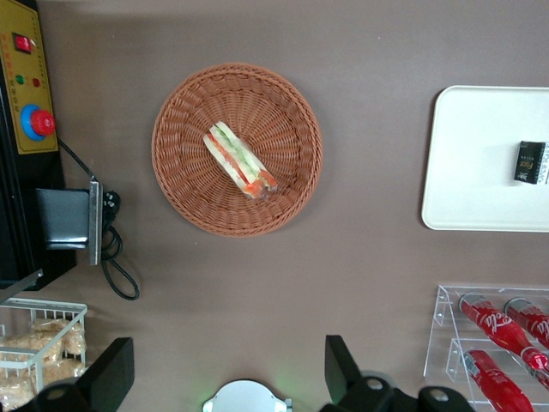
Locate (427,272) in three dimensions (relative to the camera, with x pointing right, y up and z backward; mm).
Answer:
(304, -125, -669)

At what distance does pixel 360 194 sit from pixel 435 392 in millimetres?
558

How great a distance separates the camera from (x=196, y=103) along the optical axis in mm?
592

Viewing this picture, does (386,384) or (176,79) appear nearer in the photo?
(386,384)

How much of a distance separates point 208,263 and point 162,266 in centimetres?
9.4

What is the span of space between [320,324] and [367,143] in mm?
381

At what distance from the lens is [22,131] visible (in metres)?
0.51

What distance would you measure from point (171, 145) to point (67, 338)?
0.42m

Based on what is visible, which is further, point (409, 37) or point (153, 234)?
point (153, 234)

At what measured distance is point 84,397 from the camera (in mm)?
106

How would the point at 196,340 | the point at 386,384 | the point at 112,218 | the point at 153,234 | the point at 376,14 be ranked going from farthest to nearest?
the point at 196,340 > the point at 153,234 > the point at 112,218 > the point at 376,14 > the point at 386,384

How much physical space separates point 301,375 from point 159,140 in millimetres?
566

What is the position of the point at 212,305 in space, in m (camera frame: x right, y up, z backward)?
(-0.134, -0.197, -0.692)

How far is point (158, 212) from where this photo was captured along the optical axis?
25.61 inches

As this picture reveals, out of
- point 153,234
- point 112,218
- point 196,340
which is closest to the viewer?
point 112,218

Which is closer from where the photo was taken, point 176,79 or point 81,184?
point 176,79

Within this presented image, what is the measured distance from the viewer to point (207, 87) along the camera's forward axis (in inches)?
22.50

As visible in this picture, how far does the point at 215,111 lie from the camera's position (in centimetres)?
59.9

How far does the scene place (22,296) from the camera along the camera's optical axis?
0.69 metres

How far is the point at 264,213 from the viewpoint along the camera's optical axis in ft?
2.03

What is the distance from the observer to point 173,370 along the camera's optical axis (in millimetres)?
726

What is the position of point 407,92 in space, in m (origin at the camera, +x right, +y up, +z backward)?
(0.235, 0.213, -0.597)

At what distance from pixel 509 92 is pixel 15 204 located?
2.742 feet
